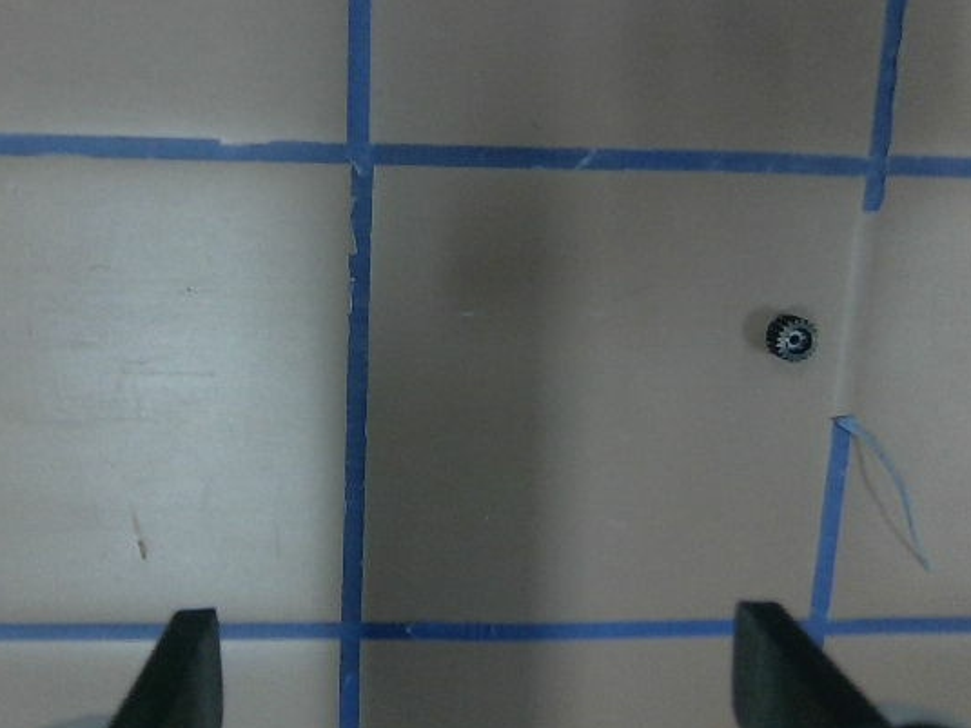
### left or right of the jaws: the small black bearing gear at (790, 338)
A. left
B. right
B. right

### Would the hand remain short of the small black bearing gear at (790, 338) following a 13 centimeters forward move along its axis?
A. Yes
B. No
A. Yes

